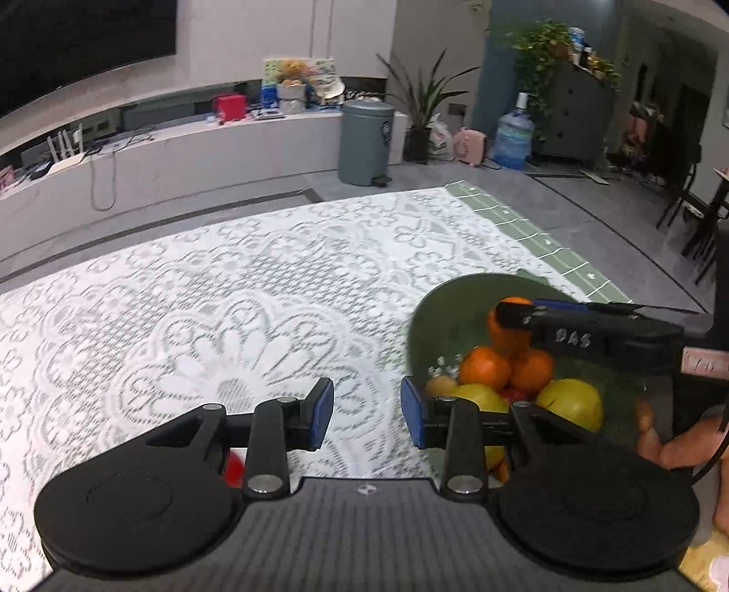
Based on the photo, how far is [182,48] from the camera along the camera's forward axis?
1092mm

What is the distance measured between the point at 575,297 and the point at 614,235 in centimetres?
176.4

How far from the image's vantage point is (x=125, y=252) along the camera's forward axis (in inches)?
15.19

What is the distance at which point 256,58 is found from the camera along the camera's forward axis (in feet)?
4.344

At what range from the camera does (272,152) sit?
4.855 feet

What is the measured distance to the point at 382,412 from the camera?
262 mm

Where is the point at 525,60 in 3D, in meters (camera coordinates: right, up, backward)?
(1.197, 1.824, -1.851)

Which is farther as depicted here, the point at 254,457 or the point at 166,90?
the point at 166,90

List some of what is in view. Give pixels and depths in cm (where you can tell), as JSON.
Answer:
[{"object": "red fruit", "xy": [233, 465]}, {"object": "small brown fruit", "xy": [439, 386], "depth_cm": 25.2}, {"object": "white lace tablecloth", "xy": [218, 319]}, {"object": "orange", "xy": [499, 330], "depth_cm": 24.8}, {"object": "green bowl", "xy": [455, 301], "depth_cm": 26.8}]

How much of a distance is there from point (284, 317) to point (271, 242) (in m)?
0.138

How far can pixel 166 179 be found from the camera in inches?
50.79

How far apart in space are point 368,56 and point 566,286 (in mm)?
1822

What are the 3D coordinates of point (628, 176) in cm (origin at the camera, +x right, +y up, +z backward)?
(342.8, 165.8, -320.8)

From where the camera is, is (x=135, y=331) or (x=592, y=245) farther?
(x=592, y=245)

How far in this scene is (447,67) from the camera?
1790mm

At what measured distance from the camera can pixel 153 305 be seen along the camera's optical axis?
32.0 cm

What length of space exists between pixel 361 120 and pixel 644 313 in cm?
148.8

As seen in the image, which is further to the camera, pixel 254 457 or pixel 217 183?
pixel 217 183
